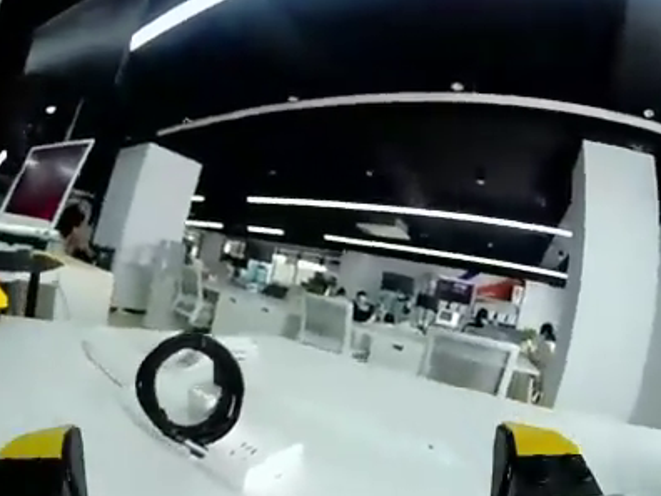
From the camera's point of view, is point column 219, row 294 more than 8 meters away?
No.
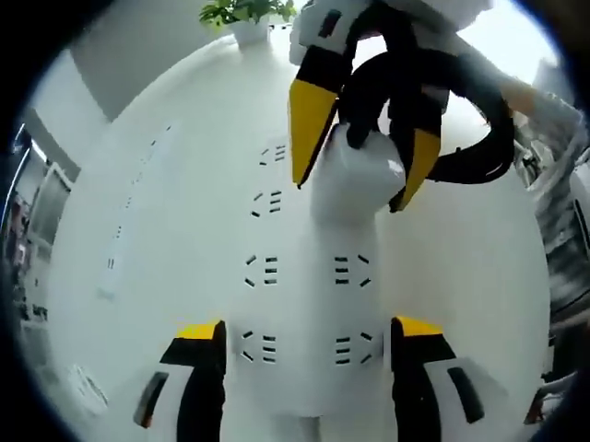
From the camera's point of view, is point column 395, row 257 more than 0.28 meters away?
No.
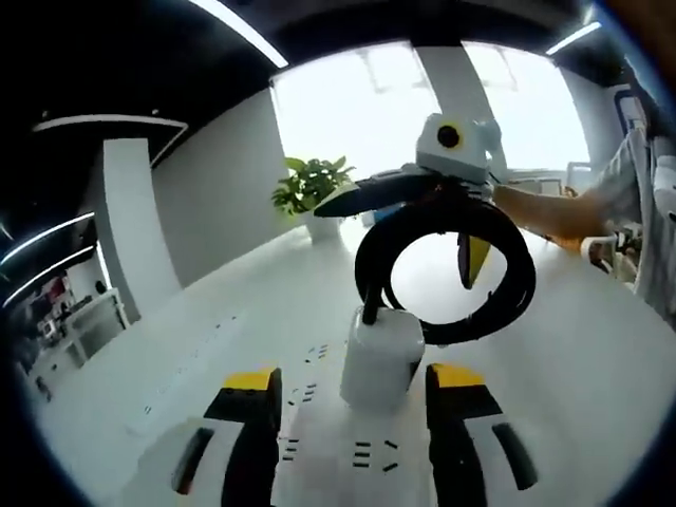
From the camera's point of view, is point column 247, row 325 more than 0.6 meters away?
No.
